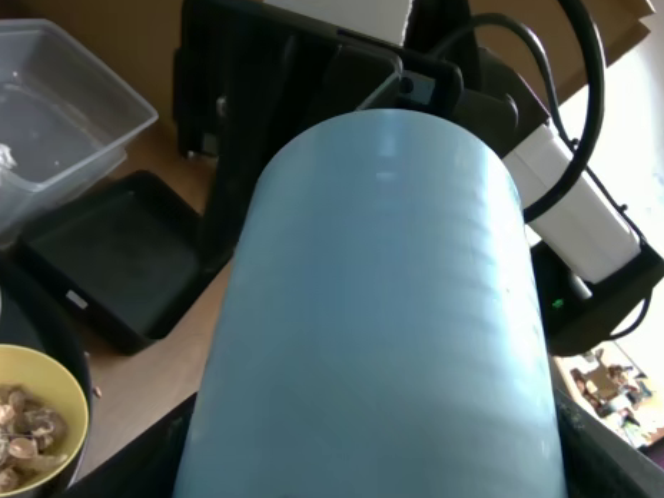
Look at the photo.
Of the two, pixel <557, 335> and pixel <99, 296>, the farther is pixel <99, 296>.
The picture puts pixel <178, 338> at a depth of 61 cm.
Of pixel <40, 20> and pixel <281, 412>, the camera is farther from pixel <40, 20>.
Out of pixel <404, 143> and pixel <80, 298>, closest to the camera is pixel <404, 143>.
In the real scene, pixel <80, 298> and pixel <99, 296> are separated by 2 cm, point to point.
